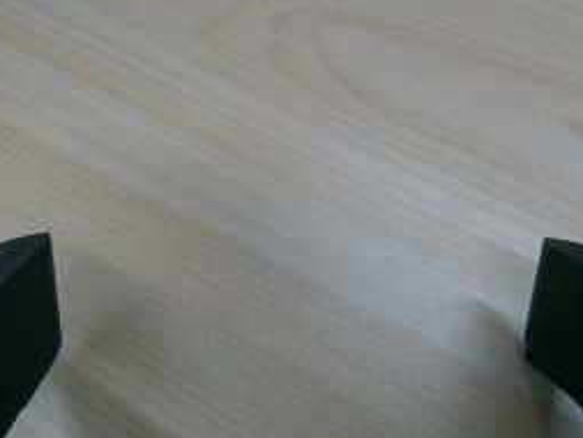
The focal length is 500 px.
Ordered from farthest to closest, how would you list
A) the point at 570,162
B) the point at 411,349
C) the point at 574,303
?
1. the point at 570,162
2. the point at 411,349
3. the point at 574,303

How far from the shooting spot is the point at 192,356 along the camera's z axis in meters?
0.10

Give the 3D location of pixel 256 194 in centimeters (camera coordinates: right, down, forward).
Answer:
(-0.8, -0.6, 11.5)

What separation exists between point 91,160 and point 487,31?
114 mm

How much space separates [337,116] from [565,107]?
0.189 ft

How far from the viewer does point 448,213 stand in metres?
0.12

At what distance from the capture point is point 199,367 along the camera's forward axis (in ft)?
0.31

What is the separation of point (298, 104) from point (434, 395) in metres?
0.07

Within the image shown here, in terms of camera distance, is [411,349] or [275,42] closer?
[411,349]

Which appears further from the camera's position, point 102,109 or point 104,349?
point 102,109

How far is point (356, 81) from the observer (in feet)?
0.44

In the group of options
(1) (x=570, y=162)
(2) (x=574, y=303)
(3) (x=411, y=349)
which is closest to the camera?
(2) (x=574, y=303)

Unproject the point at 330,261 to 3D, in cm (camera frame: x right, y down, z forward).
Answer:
(0.8, 0.9, 10.8)

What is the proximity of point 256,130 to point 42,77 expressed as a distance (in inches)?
2.43

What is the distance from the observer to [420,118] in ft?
0.42

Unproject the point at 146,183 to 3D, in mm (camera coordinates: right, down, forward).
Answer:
(-34, -8, 116)

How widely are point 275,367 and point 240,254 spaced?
0.99 inches

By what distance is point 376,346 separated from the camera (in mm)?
99

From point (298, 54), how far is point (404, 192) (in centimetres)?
5.0

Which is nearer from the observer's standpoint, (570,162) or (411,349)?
(411,349)

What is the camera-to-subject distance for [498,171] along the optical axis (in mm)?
121

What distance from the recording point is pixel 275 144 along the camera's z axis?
123 mm

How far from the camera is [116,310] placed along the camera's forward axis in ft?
0.33
